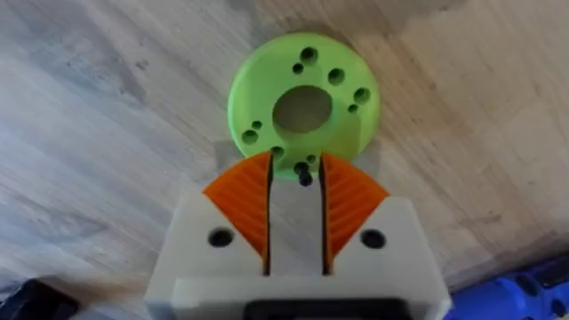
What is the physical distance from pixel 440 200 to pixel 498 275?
11.1cm

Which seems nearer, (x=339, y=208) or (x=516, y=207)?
(x=339, y=208)

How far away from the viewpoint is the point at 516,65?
8.12 inches

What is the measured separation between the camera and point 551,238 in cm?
27.6

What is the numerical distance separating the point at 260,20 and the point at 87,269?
0.228 m

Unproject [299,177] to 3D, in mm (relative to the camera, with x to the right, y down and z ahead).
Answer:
(7, 15, 217)

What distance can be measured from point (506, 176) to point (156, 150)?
25.2cm

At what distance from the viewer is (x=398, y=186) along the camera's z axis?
0.785 feet

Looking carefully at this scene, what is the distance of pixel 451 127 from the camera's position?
22.2cm

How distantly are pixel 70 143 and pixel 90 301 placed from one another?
14.4 centimetres

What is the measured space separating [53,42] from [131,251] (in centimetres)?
15.2

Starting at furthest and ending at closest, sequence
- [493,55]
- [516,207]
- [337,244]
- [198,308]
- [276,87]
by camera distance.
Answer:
[516,207], [493,55], [276,87], [337,244], [198,308]

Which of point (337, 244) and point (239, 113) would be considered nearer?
point (337, 244)

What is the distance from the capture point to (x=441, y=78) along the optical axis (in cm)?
20.6

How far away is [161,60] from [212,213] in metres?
0.100

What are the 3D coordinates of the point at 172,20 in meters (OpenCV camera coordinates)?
(-0.064, -0.075, 0.179)

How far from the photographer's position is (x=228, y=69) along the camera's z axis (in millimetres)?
193

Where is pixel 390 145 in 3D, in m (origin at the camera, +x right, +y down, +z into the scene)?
(0.070, -0.007, 0.224)

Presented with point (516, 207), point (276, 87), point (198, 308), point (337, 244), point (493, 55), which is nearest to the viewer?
point (198, 308)

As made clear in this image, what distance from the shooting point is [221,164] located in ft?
0.724

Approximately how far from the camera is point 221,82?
196 millimetres

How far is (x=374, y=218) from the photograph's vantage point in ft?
0.479

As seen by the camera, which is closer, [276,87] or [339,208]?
[339,208]
